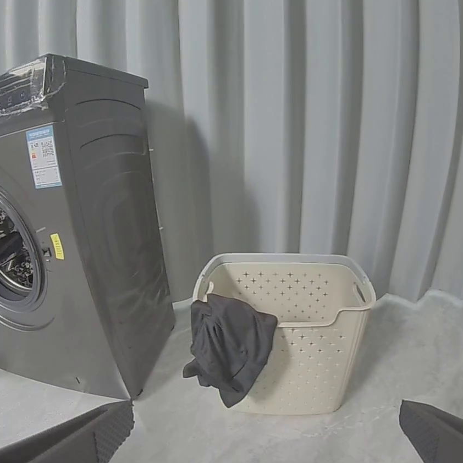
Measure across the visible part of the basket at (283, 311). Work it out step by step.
True span ≈ 42.1 cm
Opposite edges: (281, 414), (285, 254)
Apparent span = sqrt((285 - 281)^2 + (414 - 254)^2) = 160 px
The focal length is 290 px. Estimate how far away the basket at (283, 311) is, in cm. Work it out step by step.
Depth = focal length * true span / apparent span = 290 * 42.1 / 160 = 76.3 cm
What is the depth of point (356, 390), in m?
0.755
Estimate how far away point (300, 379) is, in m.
0.624
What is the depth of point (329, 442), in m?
0.612
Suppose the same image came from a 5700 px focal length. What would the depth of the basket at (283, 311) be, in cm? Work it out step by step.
Depth = focal length * true span / apparent span = 5700 * 42.1 / 160 = 1499.8 cm
